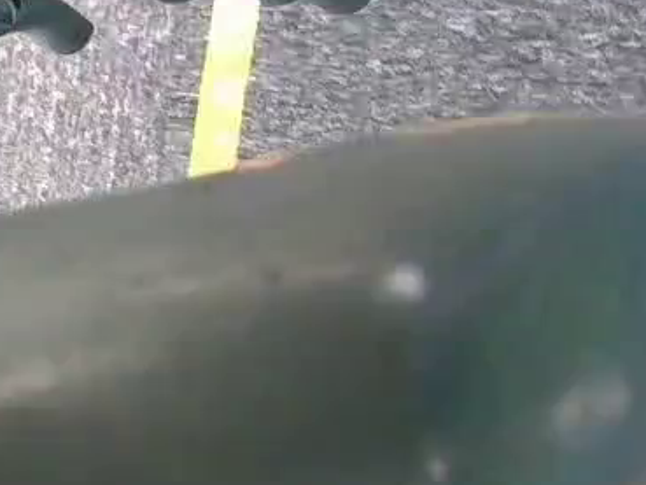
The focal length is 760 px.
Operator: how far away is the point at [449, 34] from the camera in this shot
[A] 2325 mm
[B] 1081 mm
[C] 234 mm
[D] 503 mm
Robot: [D]
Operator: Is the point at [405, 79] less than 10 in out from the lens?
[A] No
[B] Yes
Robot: [A]
